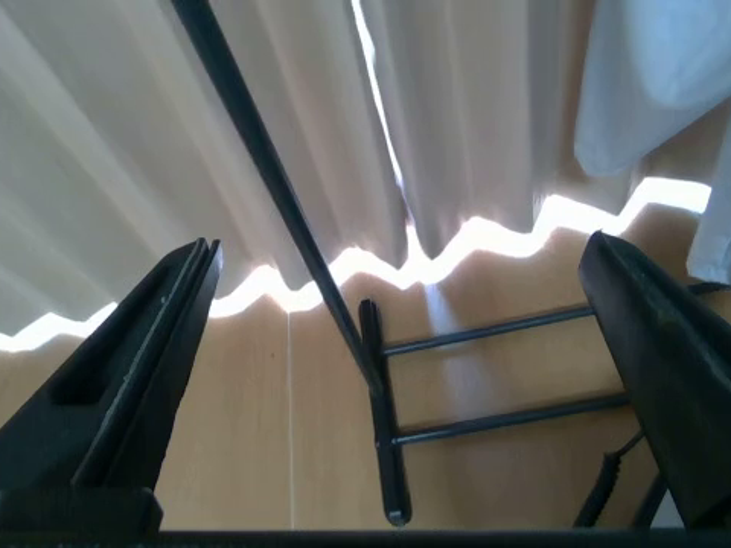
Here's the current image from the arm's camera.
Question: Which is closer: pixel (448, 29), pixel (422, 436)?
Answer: Pixel (448, 29)

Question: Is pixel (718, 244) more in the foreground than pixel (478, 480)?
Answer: Yes

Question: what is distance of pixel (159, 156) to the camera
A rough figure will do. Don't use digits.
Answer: Sixty-four centimetres

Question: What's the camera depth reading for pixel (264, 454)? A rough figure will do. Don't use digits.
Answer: Eighty centimetres

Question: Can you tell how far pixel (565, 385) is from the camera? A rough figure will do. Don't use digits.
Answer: Seventy-six centimetres

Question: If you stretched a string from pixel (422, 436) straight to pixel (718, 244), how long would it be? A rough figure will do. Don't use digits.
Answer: Forty-six centimetres

